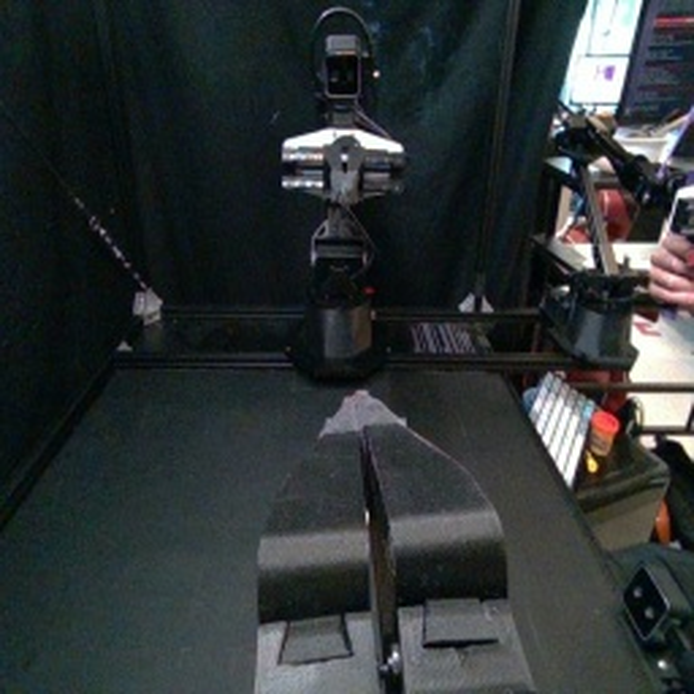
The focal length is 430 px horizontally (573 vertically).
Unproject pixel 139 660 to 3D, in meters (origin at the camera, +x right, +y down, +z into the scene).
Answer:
(-0.197, 0.220, 0.401)

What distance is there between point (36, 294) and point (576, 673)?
0.80 m

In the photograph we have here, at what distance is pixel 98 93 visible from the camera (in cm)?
80.7

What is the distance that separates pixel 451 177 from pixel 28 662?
90.6cm

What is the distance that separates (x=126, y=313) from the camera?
909mm

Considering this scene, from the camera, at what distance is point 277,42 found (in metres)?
0.87

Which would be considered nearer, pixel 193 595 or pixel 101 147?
pixel 193 595

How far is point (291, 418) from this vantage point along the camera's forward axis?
2.241ft

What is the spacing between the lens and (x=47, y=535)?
50.7cm

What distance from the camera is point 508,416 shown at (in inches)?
27.15

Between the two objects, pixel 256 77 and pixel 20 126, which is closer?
pixel 20 126

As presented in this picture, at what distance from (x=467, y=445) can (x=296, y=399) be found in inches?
11.10

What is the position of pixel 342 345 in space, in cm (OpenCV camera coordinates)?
(-0.6, -0.8, 75.9)

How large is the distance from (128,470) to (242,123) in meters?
0.60

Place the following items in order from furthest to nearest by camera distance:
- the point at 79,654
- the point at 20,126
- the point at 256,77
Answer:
the point at 256,77
the point at 20,126
the point at 79,654

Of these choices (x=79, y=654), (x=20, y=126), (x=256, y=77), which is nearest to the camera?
(x=79, y=654)

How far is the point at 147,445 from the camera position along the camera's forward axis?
626mm

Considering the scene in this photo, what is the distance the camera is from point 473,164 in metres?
0.92

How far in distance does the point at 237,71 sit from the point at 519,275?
2.305 feet

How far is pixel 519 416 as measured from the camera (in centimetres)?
69.1

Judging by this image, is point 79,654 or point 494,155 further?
point 494,155

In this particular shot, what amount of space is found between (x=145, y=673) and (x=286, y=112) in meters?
0.81

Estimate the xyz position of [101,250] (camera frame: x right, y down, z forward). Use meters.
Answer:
(-0.475, -0.147, 0.817)
